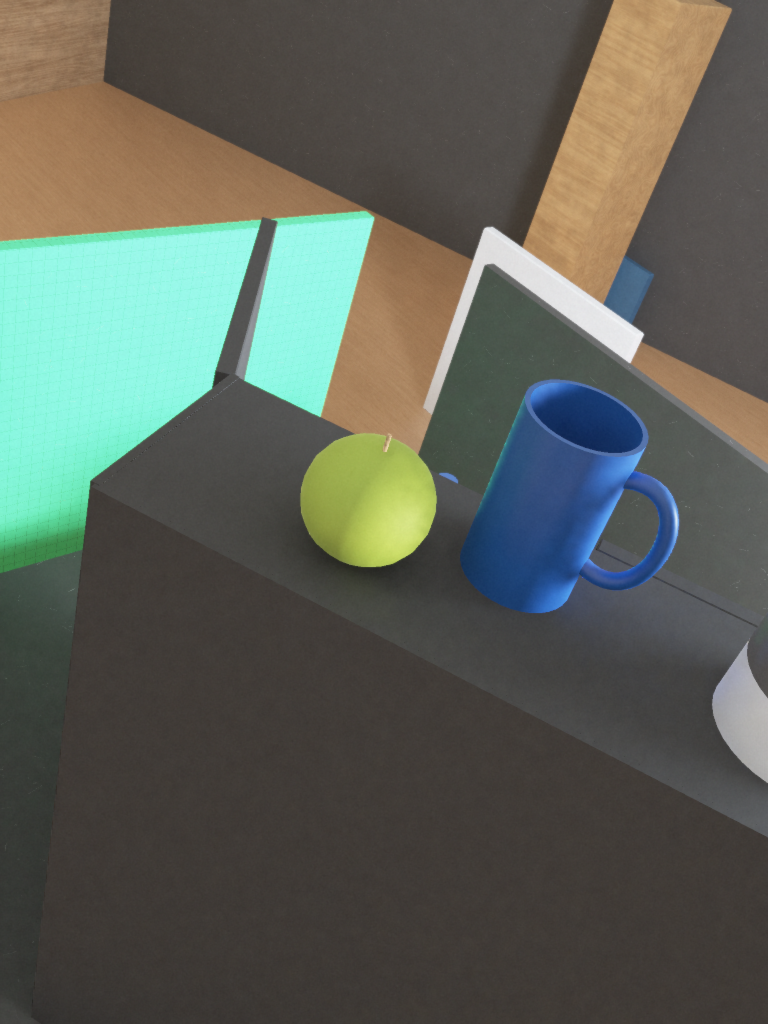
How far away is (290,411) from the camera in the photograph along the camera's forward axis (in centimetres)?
66.6

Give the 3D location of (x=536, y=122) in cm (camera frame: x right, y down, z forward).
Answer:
(63.5, -162.2, 433.0)

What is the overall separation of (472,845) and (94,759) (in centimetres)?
26.5

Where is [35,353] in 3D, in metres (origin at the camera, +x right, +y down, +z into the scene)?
(-0.441, -0.201, 1.316)

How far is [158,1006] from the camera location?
82.6 cm

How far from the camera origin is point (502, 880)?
0.59 meters

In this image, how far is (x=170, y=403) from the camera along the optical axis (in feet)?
5.00

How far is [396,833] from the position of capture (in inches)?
23.74

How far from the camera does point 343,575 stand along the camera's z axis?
559mm

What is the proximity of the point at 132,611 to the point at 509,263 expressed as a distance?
277.4cm

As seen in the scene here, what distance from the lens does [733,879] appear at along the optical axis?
51.7 centimetres

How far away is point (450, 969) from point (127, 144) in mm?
4692

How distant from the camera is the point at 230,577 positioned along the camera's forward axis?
553 mm

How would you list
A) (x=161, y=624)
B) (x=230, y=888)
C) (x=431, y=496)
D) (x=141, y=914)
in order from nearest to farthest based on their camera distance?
1. (x=431, y=496)
2. (x=161, y=624)
3. (x=230, y=888)
4. (x=141, y=914)

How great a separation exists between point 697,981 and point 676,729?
147 millimetres

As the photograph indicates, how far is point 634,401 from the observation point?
1.45m

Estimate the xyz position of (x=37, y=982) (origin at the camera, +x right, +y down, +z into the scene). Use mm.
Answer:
(-298, 404, 893)

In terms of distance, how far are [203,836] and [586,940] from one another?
254 millimetres

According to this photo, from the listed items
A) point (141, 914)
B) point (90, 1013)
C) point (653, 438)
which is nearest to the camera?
point (141, 914)

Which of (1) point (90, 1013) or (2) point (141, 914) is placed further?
(1) point (90, 1013)

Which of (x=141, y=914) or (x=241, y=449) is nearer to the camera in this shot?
(x=241, y=449)

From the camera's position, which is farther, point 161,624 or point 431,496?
point 161,624

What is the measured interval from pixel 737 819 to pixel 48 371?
1092mm
